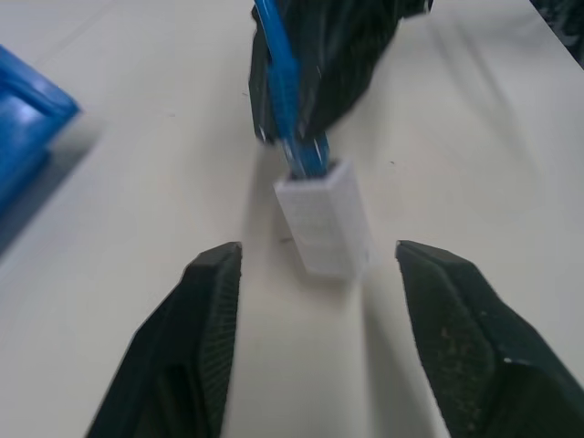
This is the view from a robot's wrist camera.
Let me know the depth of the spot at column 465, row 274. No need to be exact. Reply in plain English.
The camera is separated from the spot at column 465, row 274 by 73 mm.

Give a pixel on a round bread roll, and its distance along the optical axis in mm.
I don't see a round bread roll.

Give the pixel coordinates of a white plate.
I can't tell, because I don't see any white plate.

